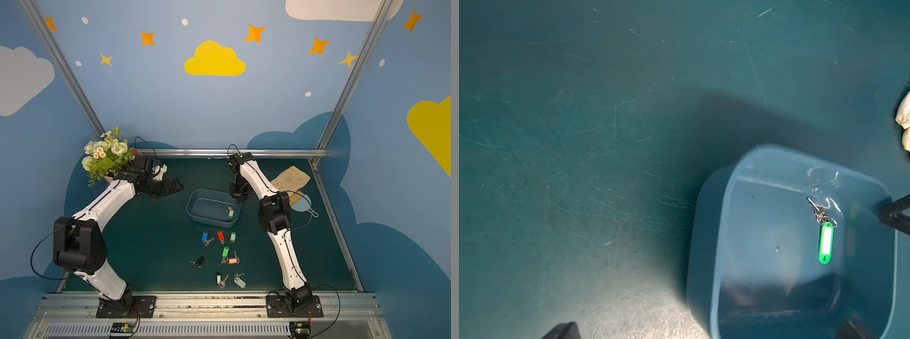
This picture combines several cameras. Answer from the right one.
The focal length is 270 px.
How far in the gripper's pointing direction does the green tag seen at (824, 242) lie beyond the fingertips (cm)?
19.6cm
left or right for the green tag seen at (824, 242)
right
